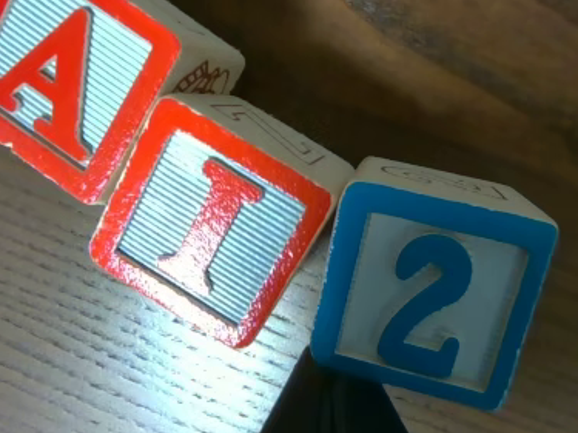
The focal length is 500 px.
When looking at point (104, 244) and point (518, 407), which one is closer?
point (104, 244)

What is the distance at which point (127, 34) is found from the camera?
7.4 cm

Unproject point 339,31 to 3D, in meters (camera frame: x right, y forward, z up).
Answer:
(0.010, 0.093, 0.035)

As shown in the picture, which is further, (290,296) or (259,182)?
(290,296)

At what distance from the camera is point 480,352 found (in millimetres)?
69

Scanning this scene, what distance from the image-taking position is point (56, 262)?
0.390 ft

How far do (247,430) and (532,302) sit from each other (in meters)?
0.077

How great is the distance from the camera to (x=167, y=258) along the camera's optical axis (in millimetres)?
79

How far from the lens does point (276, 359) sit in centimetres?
11.2

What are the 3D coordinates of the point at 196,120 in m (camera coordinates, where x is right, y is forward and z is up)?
(-0.013, 0.074, 0.014)

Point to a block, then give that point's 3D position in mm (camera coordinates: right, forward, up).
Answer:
[60, 68], at (-35, 78, 23)

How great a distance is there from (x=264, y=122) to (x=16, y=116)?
0.131 feet

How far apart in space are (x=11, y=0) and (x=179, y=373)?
8.2 cm

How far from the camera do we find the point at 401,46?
0.092m

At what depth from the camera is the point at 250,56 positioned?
0.098m

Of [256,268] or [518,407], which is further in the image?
[518,407]

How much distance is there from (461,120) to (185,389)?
0.280 feet

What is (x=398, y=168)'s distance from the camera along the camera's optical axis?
3.33 inches
